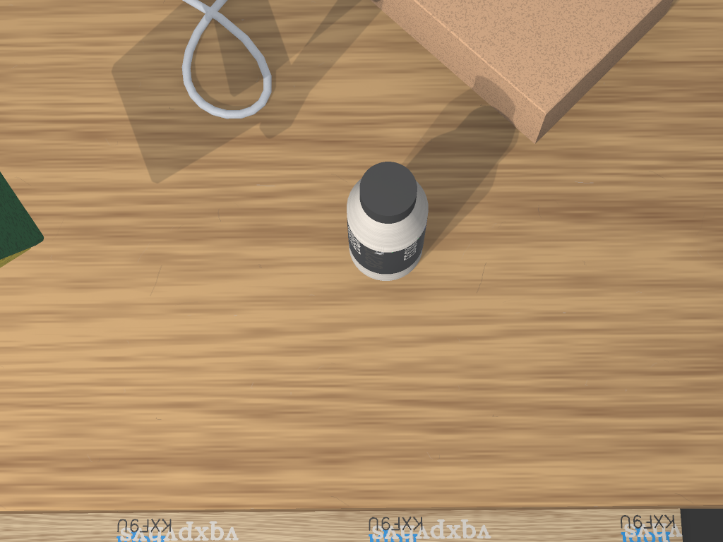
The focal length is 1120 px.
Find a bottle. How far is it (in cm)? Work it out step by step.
Location: (387, 221)
Endpoints: (347, 221), (426, 221)
Size in pixels = 426 - 347 = 79 px
Actual size: about 4.3 cm
Depth = focal length * actual size / size in pixels = 1120 * 4.3 / 79 = 61.0 cm
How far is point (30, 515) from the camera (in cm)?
152.1
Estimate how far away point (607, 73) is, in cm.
70.8
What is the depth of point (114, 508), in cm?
63.9
